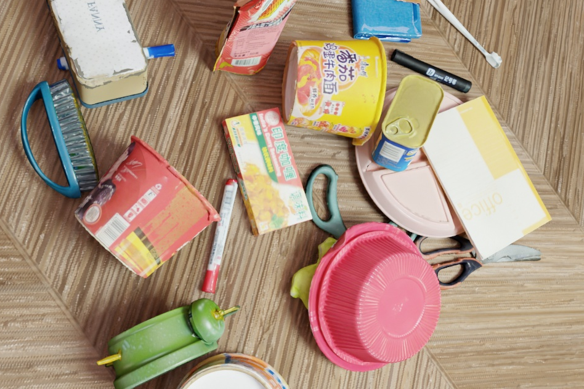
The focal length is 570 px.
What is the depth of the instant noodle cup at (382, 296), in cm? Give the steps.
Edges: (374, 222), (374, 369)
True size across the view ≈ 18.3 cm
Size in pixels = 369 - 222 = 147 px
Depth = focal length * true size / size in pixels = 570 * 18.3 / 147 = 71.0 cm
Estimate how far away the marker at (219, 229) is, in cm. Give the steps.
Edges: (232, 179), (208, 292)
True size across the view ≈ 14.6 cm
Size in pixels = sqrt((232 - 208)^2 + (292 - 179)^2) = 116 px
Depth = focal length * true size / size in pixels = 570 * 14.6 / 116 = 71.7 cm
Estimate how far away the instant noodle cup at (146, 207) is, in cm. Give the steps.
Edges: (131, 136), (216, 221)
True size across the view ≈ 13.5 cm
Size in pixels = sqrt((216 - 131)^2 + (221 - 136)^2) = 120 px
Depth = focal length * true size / size in pixels = 570 * 13.5 / 120 = 64.1 cm
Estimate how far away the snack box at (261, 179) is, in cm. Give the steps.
Edges: (249, 113), (283, 228)
True size across the view ≈ 15.6 cm
Size in pixels = sqrt((283 - 249)^2 + (228 - 113)^2) = 120 px
Depth = focal length * true size / size in pixels = 570 * 15.6 / 120 = 74.1 cm
